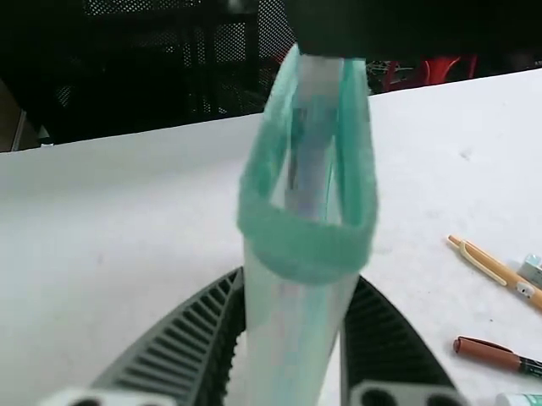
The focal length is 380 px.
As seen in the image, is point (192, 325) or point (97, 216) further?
point (97, 216)

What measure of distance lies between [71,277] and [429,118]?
1.582 feet

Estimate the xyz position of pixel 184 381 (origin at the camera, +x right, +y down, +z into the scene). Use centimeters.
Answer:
(-1.9, 3.8, 8.2)

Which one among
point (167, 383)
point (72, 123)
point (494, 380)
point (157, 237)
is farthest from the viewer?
point (72, 123)

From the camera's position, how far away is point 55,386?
0.27m

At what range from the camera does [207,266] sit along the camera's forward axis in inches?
13.66

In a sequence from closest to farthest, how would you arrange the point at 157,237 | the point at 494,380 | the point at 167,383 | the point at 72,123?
the point at 167,383
the point at 494,380
the point at 157,237
the point at 72,123

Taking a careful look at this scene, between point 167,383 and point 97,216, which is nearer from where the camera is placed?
point 167,383

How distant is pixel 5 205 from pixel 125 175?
124 millimetres

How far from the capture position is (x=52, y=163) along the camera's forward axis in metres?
0.46

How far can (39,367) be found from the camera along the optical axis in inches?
11.05

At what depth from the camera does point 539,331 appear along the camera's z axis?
29.8 cm

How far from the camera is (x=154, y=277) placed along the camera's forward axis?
340 mm

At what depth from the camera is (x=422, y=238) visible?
0.37m

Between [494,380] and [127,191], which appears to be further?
[127,191]

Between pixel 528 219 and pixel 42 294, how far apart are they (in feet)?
1.52

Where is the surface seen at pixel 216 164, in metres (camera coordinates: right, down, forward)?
(-0.067, -0.047, 0.459)

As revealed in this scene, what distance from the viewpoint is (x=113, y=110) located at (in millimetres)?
646

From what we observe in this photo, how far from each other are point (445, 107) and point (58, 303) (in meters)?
0.54

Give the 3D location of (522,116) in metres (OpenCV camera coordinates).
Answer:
(0.357, -0.125, 0.547)

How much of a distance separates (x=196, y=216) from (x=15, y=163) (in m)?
0.24

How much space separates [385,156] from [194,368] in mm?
430

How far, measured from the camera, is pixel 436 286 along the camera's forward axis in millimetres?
330
